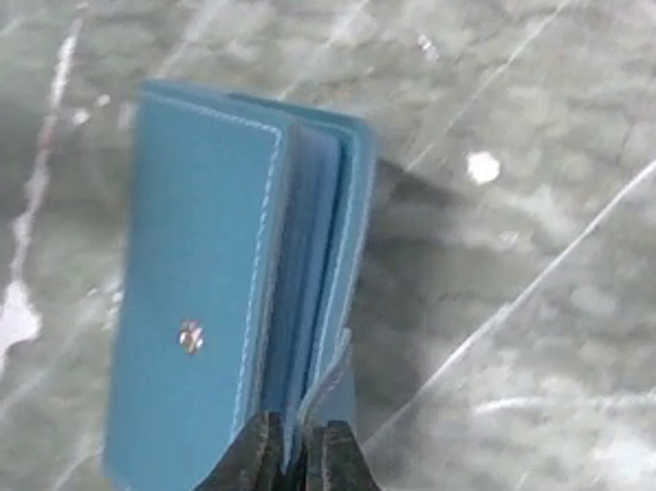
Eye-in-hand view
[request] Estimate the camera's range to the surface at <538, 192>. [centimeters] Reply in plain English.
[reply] In this image, the depth of the surface at <538, 192> is roughly 19.9 cm.
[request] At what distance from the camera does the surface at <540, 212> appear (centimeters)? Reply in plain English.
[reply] The range from the camera to the surface at <540, 212> is 19.9 cm.
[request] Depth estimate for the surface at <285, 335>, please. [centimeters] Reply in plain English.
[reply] The camera is separated from the surface at <285, 335> by 17.7 cm.
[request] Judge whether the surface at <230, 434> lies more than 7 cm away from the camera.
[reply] Yes
